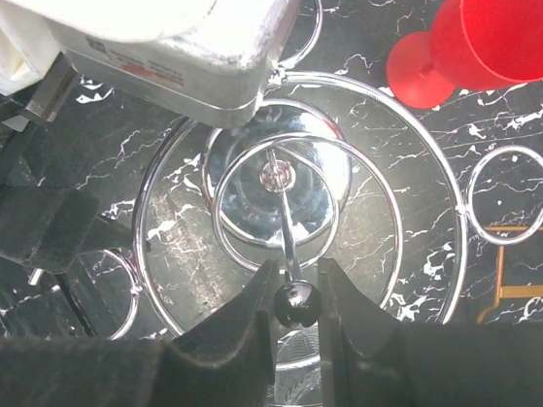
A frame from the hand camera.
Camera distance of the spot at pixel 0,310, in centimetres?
Roughly 42.6 centimetres from the viewpoint.
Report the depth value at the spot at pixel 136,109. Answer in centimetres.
It's 40.7 centimetres away.
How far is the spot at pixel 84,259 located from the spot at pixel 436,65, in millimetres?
364 millimetres
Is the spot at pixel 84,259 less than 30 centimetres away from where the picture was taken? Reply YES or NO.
NO
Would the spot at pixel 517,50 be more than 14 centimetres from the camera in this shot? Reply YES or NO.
YES
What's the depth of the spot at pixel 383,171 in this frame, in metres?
It's roughly 0.423 metres from the lens.
